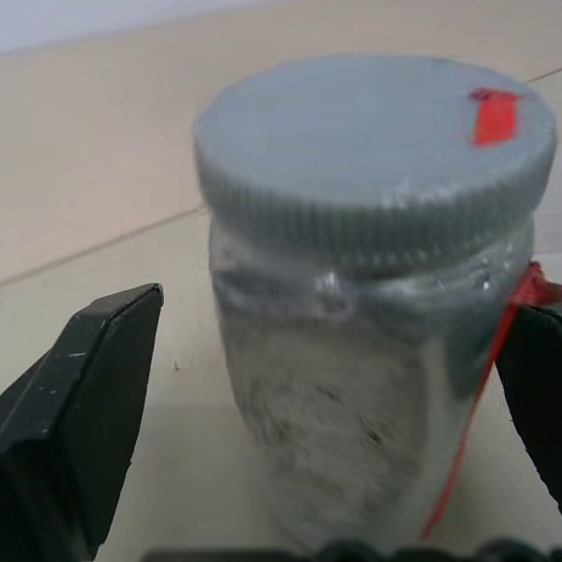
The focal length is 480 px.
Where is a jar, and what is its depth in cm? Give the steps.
Position in the image: (319, 348)
Opposite edges: (217, 307), (511, 291)
Size in pixels = √((511 - 217)² + (307 - 291)²) = 294 px
Physical size ≈ 4.3 cm
Depth = focal length · physical size / size in pixels = 480 · 4.3 / 294 = 7.0 cm
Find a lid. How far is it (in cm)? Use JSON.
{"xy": [344, 160], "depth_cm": 5.9}
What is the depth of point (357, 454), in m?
0.08
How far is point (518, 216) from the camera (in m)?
0.07
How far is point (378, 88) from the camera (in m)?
0.07
